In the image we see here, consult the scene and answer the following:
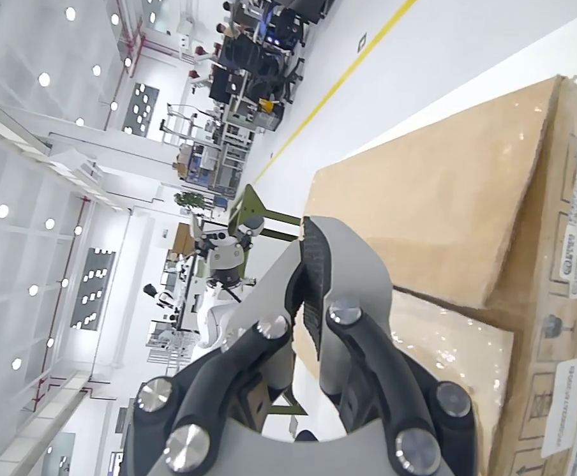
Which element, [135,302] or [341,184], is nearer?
[341,184]

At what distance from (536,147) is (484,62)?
1192mm

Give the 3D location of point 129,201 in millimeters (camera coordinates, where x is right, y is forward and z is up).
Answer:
(-3059, 5996, 700)

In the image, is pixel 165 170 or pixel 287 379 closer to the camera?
pixel 287 379

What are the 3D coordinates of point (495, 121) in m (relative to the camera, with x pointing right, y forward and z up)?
(0.115, 0.156, 0.065)

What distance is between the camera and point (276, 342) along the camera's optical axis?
0.080m

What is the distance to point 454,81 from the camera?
1.115m

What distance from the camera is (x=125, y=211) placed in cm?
602.5

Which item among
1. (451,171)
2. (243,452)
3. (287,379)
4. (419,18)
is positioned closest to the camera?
(243,452)

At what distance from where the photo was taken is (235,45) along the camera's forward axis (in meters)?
3.462

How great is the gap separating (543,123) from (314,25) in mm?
3850

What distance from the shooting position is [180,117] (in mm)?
5453

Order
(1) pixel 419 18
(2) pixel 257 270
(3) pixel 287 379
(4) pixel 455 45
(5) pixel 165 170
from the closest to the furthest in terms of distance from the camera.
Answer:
(3) pixel 287 379 → (4) pixel 455 45 → (1) pixel 419 18 → (2) pixel 257 270 → (5) pixel 165 170

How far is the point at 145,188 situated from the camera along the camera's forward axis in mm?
5908

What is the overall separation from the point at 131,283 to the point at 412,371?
658.0 cm

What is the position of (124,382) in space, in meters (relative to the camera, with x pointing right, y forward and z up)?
(-3.121, 5.808, -2.724)

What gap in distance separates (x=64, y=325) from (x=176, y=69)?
5269 millimetres

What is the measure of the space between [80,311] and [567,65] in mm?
7175

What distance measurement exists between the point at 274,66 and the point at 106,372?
6.063 m

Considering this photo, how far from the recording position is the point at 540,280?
126mm

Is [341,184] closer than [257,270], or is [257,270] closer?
[341,184]

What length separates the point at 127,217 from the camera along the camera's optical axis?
5.998m

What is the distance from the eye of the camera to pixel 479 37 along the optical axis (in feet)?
3.406
